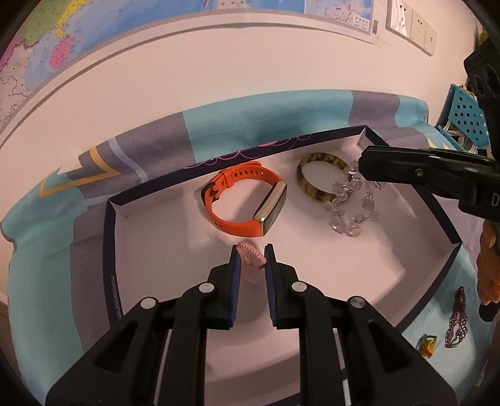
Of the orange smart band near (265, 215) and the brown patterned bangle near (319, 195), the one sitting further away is the brown patterned bangle.
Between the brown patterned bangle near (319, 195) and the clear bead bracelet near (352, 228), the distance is four centimetres.
